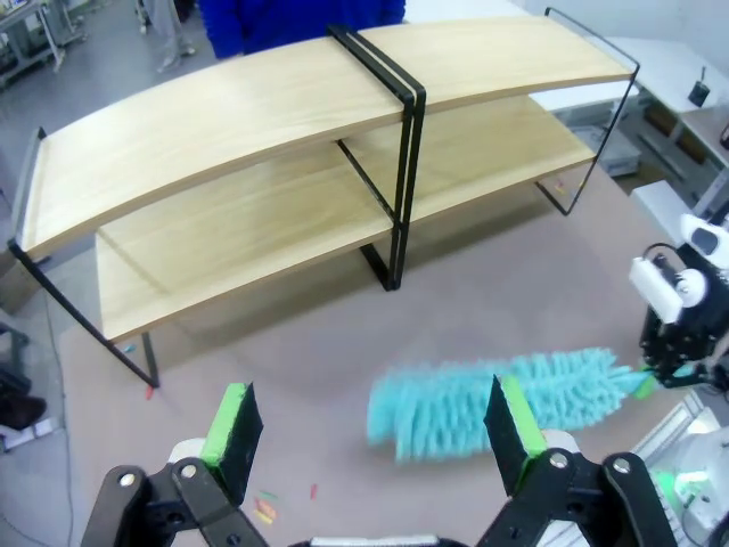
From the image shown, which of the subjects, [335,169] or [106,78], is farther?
[106,78]

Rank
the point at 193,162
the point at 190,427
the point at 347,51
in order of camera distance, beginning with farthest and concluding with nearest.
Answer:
the point at 190,427
the point at 347,51
the point at 193,162

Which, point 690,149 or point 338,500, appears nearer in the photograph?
point 338,500

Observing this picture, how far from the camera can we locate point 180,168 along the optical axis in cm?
34.0

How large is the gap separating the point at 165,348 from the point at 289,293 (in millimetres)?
225

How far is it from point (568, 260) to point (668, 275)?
393mm

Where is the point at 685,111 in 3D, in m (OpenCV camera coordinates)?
(1.152, -0.605, 1.073)

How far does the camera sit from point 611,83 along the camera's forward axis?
3.591 feet

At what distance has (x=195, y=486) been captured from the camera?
8.6cm

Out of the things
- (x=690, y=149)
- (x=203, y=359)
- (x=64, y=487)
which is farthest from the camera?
(x=690, y=149)

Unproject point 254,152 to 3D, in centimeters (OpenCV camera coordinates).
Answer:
(-9.8, -11.4, 34.9)

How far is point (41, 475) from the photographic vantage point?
1.040 m

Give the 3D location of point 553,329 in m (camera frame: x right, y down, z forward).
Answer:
(0.313, 0.083, 0.635)

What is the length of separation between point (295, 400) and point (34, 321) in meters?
1.523

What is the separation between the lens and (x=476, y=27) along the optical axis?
50.9cm

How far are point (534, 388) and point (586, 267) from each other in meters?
0.426

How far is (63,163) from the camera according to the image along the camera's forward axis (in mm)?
354

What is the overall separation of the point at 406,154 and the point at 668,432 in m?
0.773

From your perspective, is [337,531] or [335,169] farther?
[335,169]

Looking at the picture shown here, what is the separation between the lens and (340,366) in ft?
1.976

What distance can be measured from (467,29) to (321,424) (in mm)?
600

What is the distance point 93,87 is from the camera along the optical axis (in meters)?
2.215

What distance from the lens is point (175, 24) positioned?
6.955 feet
